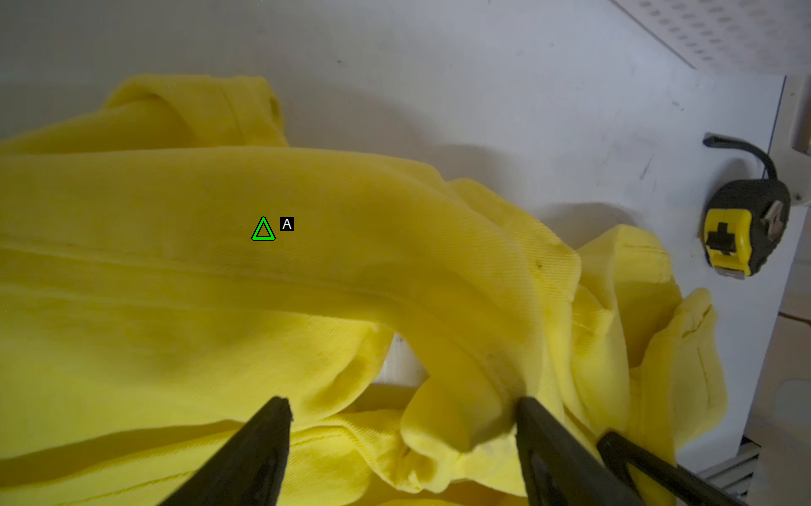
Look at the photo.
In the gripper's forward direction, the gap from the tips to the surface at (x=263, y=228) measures 2.8cm.
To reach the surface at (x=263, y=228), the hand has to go left.
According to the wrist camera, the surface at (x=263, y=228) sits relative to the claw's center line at 5.2cm up.
